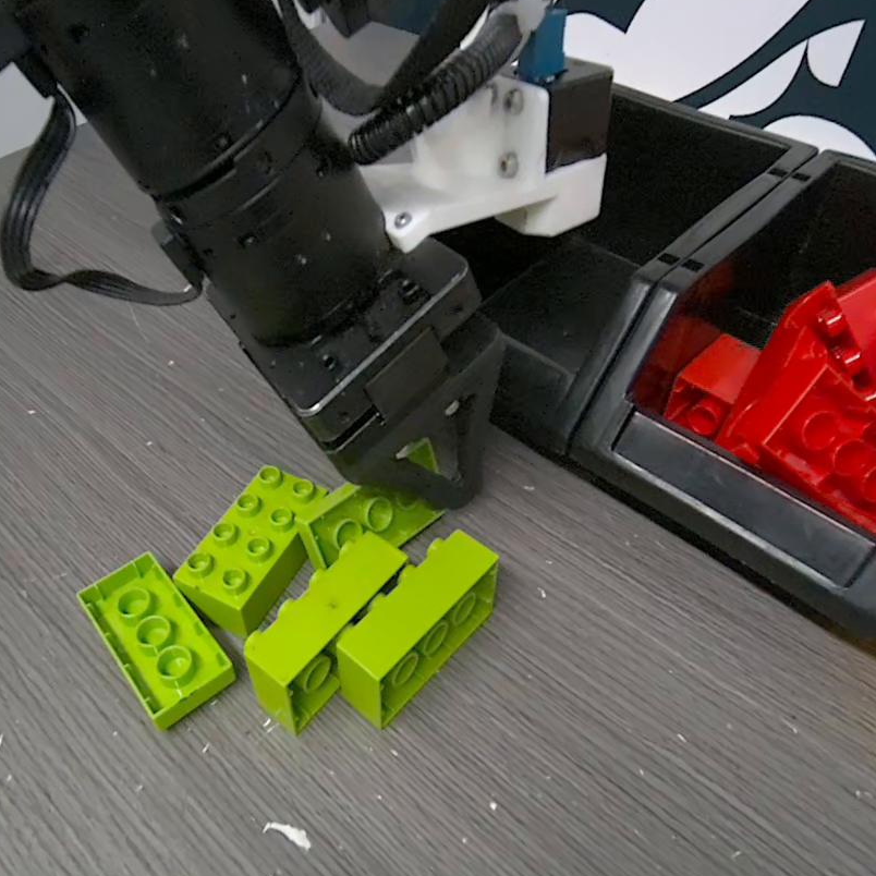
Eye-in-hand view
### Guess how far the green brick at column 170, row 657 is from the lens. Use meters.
around 0.266 m

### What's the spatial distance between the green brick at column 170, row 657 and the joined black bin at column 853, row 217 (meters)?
around 0.345 m

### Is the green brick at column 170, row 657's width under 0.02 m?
no

